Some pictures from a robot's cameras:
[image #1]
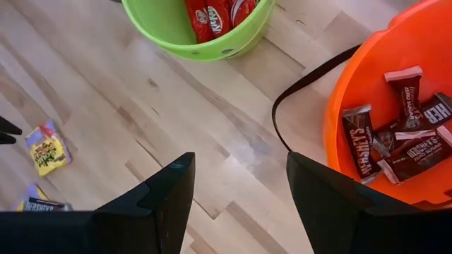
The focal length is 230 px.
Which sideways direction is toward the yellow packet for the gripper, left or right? left
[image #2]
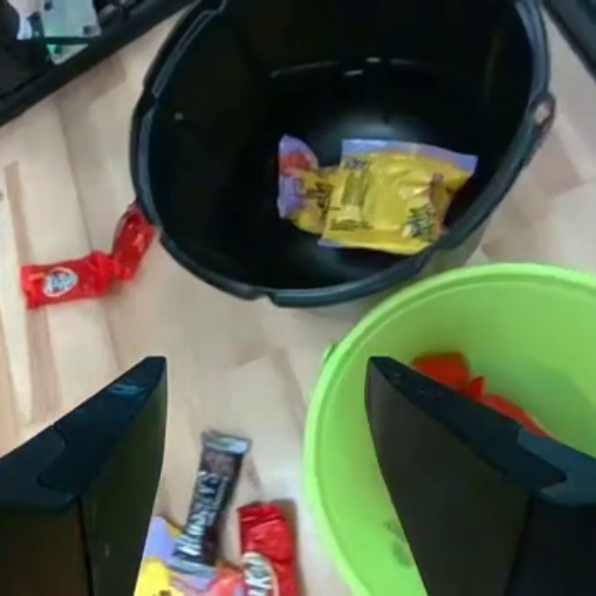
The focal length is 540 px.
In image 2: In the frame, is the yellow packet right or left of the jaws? right
